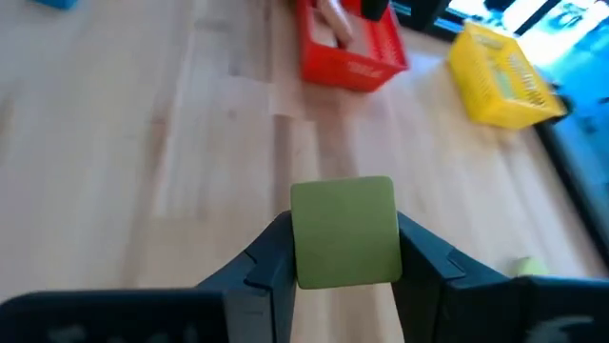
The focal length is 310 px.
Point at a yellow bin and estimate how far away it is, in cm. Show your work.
Location: (508, 81)
Endpoints: (460, 33), (526, 125)
Size in pixels = sqrt((526 - 460)^2 + (125 - 33)^2) = 113 px
True size: about 15.8 cm
Depth = focal length * true size / size in pixels = 310 * 15.8 / 113 = 43.3 cm
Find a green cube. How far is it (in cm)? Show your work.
Location: (343, 209)
Endpoints: (341, 179), (350, 285)
Size in pixels = sqrt((350 - 341)^2 + (285 - 179)^2) = 106 px
True size: about 3.0 cm
Depth = focal length * true size / size in pixels = 310 * 3.0 / 106 = 8.8 cm
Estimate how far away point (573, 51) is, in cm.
312.0
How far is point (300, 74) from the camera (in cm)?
33.7
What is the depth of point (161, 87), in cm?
26.8
